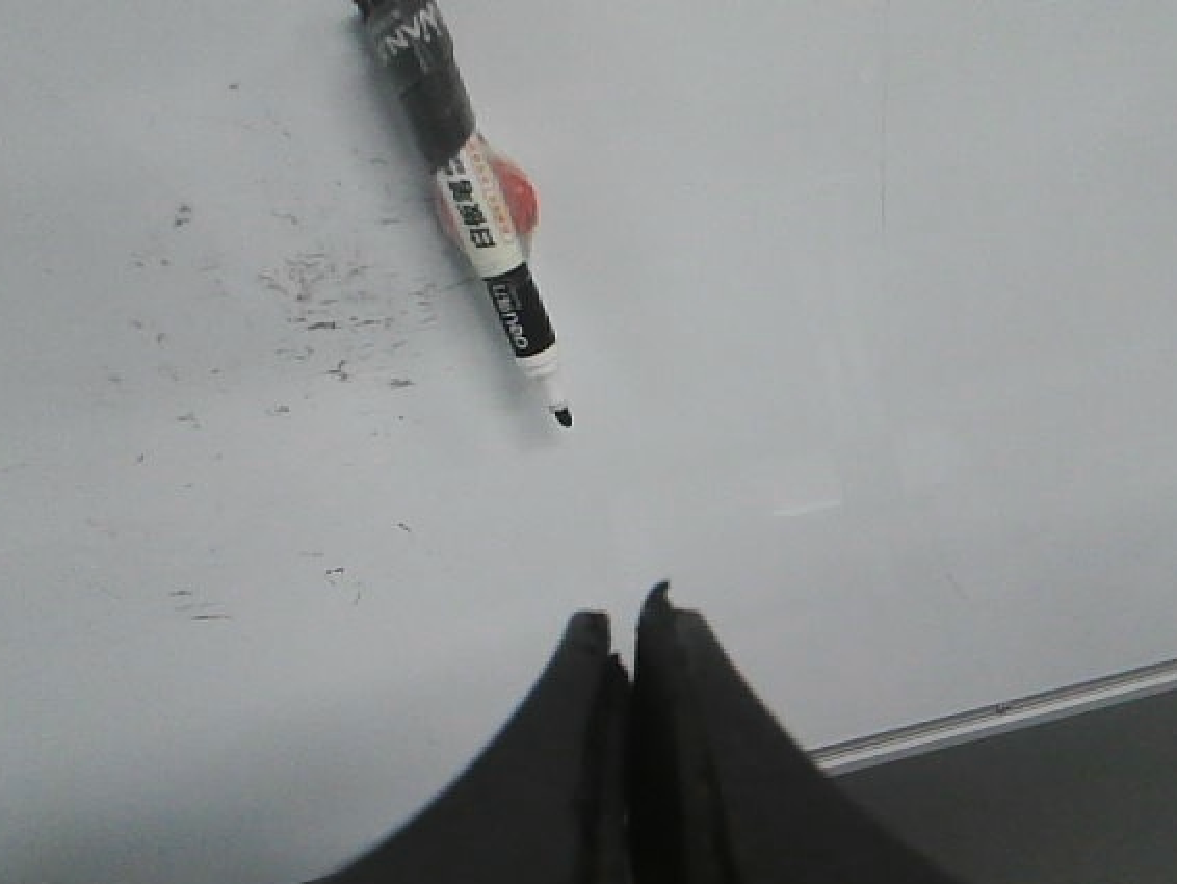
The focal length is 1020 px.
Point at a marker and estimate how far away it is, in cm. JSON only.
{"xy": [466, 196], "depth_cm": 29.0}
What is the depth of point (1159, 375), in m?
0.40
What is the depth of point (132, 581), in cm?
35.5
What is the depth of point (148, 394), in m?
0.33
